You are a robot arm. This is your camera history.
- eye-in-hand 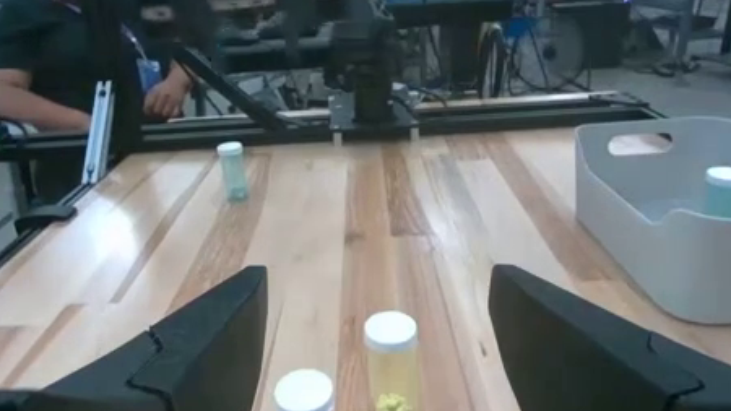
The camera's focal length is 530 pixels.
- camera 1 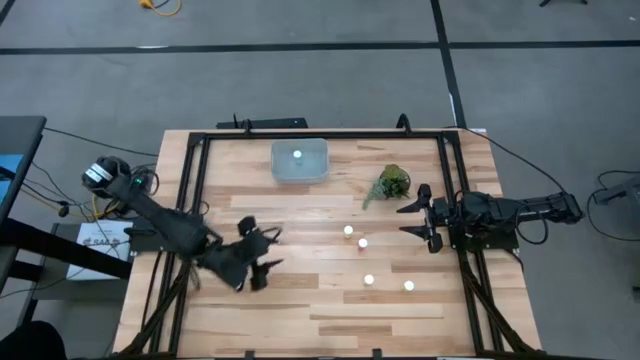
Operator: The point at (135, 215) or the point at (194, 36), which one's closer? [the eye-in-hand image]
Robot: the point at (194, 36)
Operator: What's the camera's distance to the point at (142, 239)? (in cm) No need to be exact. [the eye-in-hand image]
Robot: 50 cm
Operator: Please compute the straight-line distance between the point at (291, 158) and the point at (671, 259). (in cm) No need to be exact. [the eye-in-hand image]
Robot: 45 cm
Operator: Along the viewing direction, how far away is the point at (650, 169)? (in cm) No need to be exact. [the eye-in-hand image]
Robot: 51 cm
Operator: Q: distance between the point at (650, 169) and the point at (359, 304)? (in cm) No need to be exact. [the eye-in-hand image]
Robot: 31 cm
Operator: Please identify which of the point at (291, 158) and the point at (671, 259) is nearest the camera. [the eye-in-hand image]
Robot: the point at (671, 259)
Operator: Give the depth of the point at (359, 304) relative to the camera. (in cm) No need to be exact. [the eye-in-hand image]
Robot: 40 cm
